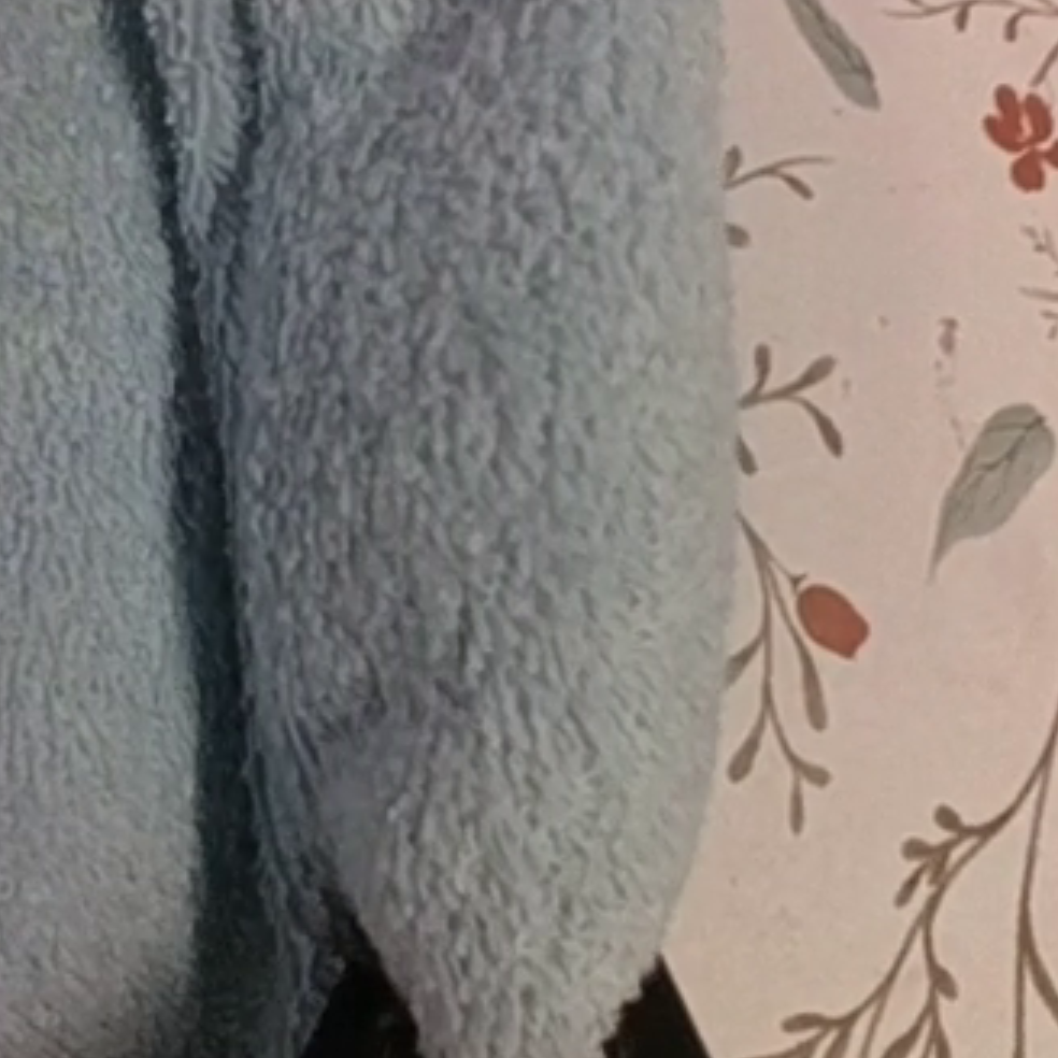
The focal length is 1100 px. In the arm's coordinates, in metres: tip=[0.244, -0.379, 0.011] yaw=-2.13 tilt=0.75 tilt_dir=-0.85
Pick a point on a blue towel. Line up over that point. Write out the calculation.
Blue towel: pixel (104, 337)
Going straight down, the gripper lands at: (473, 933)
Error right in the picture ≈ -0.039 m
Error up in the picture ≈ 0.056 m
Picture right, in the arm's axes = (cos(yaw), sin(yaw)) = (cos(-2.13), sin(-2.13)) = (-0.531, -0.848)
Picture up, in the arm's axes = (-sin(yaw), cos(yaw)) = (0.848, -0.531)
Move = error right · picture right + error up · picture up = -0.039 · (-0.531, -0.848) + 0.056 · (0.848, -0.531) = (0.068, 0.003) m
Target = tip + move = (0.244, -0.379) + (0.068, 0.003) = (0.312, -0.376) m
Length of the move = √(0.068² + 0.003²) = 0.068 m
Lined up to begin with (within 0.02 m)? 0.068 ≥ 0.02, so no
